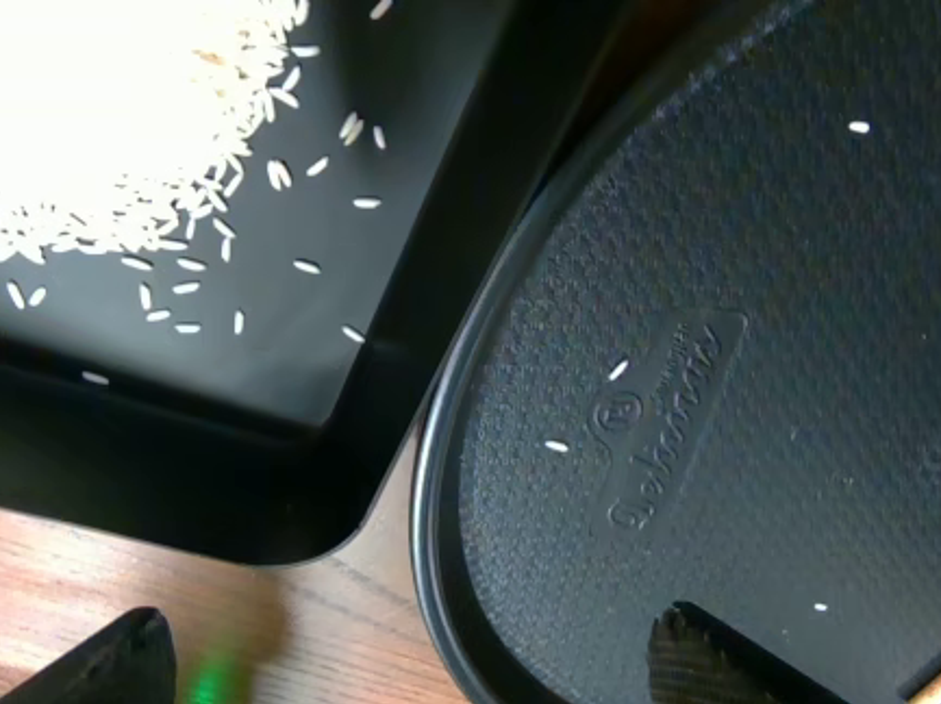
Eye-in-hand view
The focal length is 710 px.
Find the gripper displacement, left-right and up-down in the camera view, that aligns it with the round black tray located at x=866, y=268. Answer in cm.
Right by 12.3 cm / up by 1.9 cm

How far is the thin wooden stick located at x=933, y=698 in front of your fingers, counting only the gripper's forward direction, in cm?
14.3 cm

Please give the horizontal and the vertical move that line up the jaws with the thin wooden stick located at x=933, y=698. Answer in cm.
Right by 22.6 cm / down by 18.0 cm

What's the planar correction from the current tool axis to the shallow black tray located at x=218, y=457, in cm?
Left by 5.5 cm / down by 3.3 cm

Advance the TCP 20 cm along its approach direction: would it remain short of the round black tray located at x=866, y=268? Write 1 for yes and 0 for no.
0

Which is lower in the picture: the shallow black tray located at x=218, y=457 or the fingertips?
The fingertips

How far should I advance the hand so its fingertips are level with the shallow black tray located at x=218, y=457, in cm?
10.1 cm

